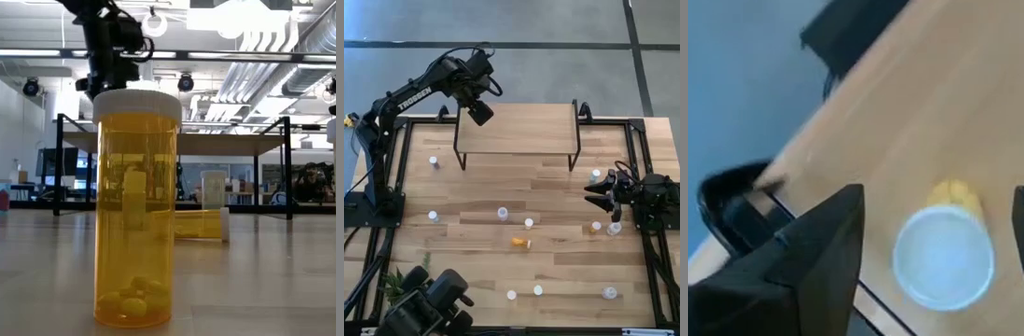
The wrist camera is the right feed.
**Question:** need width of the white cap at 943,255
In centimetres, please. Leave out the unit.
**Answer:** 2.6

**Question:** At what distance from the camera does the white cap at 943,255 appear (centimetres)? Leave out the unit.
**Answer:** 11.0

